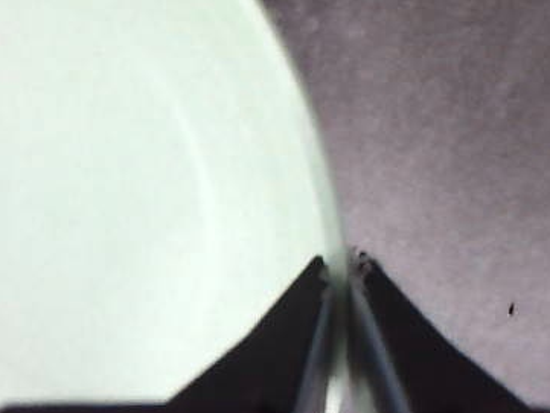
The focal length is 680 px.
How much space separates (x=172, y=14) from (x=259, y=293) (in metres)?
0.068

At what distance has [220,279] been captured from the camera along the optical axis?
0.173 m

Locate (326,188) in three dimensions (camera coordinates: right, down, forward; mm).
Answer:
(9, -3, 126)

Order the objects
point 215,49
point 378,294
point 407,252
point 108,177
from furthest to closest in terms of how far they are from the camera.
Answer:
point 407,252 → point 108,177 → point 215,49 → point 378,294

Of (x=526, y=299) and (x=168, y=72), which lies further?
(x=526, y=299)

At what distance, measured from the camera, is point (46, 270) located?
0.647 ft

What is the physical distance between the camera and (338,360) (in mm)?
121

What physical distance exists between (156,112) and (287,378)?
98 millimetres

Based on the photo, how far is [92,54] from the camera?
0.567ft

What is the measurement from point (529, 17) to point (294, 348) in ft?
0.888

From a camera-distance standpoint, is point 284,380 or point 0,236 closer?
point 284,380

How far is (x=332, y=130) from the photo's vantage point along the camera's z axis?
36.2 centimetres

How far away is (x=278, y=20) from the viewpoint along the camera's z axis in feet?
1.217

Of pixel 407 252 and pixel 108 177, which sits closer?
pixel 108 177

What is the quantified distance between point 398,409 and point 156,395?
11.7cm

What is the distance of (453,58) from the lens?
0.331 meters

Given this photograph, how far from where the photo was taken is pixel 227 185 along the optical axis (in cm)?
16.6

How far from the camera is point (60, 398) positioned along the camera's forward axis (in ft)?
0.663

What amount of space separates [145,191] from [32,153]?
35 mm

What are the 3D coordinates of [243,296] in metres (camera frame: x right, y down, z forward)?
(-0.007, 0.021, 0.169)

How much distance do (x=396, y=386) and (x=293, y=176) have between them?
0.237 ft

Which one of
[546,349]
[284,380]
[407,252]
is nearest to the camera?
[284,380]

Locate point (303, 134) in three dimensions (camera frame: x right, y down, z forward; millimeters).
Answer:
(5, -13, 128)
